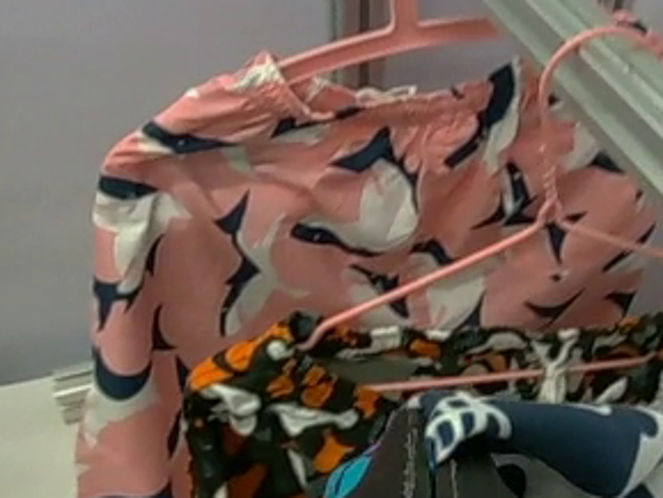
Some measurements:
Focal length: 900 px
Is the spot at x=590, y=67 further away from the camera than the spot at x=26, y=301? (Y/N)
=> N
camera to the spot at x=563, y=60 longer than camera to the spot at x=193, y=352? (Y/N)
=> N
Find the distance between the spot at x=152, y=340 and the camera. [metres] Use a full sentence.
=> From the viewpoint of this photo, the spot at x=152, y=340 is 0.649 m away.
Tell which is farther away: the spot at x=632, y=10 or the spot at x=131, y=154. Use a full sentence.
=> Looking at the spot at x=632, y=10 and the spot at x=131, y=154, the one further back is the spot at x=632, y=10.
